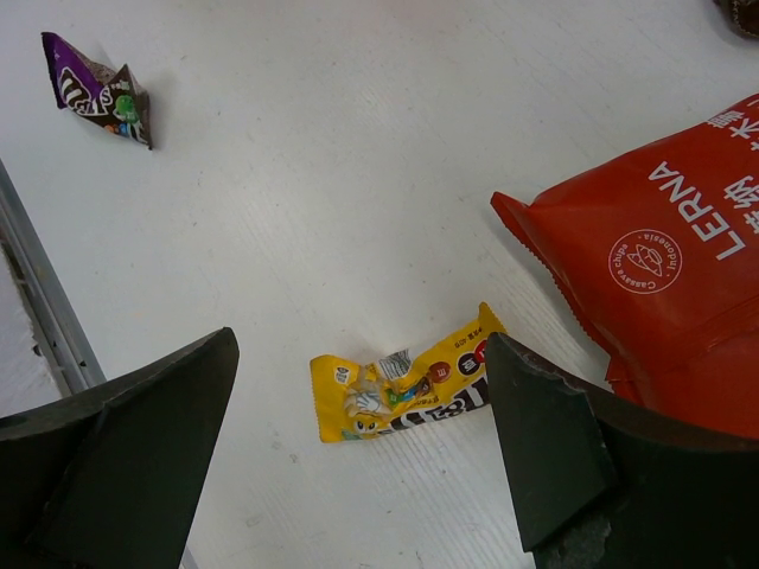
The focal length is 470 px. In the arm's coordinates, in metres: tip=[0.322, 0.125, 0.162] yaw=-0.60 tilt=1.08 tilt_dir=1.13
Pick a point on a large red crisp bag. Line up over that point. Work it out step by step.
Large red crisp bag: at (646, 240)
Where the gripper would land: (426, 354)
Gap right in the image: about 0.100 m
Gap up in the image: about 0.043 m
Image right, in the arm's axes = (cos(yaw), sin(yaw)) = (cos(-0.60), sin(-0.60)) = (0.825, -0.565)
Image up, in the arm's axes = (-sin(yaw), cos(yaw)) = (0.565, 0.825)
Move = gap right * image right + gap up * image up = 0.100 * (0.825, -0.565) + 0.043 * (0.565, 0.825) = (0.107, -0.021) m
New position = tip + move = (0.322, 0.125) + (0.107, -0.021) = (0.429, 0.104) m
Distance to move = sqrt(0.107^2 + (-0.021)^2) = 0.109 m
Lined up already (within 0.02 m)? 0.109 >= 0.02, so no
